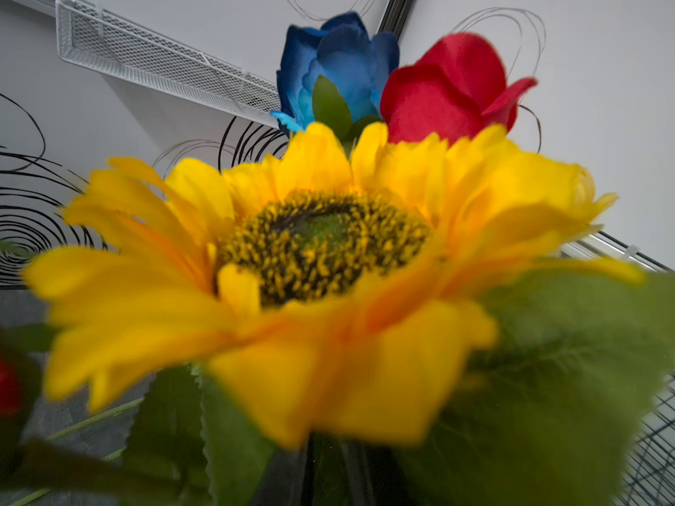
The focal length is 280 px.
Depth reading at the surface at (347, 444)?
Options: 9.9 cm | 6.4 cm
6.4 cm
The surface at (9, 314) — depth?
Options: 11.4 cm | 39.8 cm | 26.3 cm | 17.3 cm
39.8 cm
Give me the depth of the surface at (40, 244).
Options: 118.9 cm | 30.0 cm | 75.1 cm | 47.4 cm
47.4 cm
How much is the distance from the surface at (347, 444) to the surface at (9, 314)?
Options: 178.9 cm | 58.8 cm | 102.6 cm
58.8 cm
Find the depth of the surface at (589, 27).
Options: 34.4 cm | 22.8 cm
34.4 cm
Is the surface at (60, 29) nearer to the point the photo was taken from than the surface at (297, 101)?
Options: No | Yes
No
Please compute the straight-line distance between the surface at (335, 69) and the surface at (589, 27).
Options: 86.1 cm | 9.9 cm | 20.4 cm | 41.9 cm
41.9 cm
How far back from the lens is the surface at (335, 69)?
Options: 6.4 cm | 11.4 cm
11.4 cm
